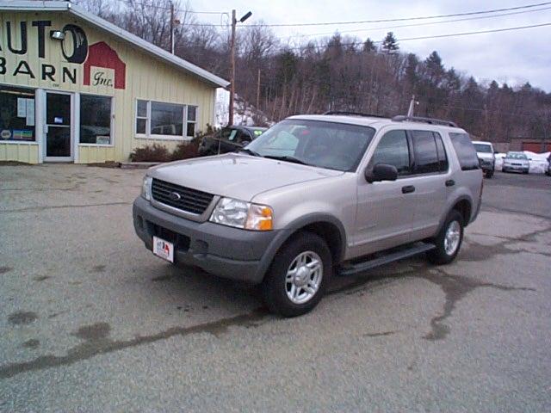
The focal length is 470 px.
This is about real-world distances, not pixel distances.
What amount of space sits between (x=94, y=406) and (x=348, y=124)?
12.6 feet

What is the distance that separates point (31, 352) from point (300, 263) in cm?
227

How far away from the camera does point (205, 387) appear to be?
10.2ft

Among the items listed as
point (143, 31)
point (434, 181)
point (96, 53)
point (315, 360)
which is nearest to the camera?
point (315, 360)

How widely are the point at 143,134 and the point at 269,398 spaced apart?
588 inches

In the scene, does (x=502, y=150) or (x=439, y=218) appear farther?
(x=502, y=150)

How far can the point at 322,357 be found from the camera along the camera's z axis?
144 inches

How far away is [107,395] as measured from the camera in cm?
295

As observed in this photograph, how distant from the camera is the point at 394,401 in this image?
3.13m

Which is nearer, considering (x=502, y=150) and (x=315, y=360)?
(x=315, y=360)

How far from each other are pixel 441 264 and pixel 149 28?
4756cm

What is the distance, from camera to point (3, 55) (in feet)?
43.5

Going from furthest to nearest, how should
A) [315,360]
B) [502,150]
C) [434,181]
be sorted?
1. [502,150]
2. [434,181]
3. [315,360]

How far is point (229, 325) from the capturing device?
13.4 feet

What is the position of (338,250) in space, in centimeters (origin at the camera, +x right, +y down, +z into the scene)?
(64, 45, 468)

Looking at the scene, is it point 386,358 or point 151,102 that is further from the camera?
point 151,102

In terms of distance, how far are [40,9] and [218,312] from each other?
41.9 ft

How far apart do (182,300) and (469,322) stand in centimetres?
281

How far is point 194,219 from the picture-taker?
410 cm

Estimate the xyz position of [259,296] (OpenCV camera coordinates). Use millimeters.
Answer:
(-151, 851, 4410)

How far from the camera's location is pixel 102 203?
30.1 ft

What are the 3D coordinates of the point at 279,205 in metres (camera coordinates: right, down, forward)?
(0.03, -0.01, 3.96)

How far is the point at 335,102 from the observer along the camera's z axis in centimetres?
5944
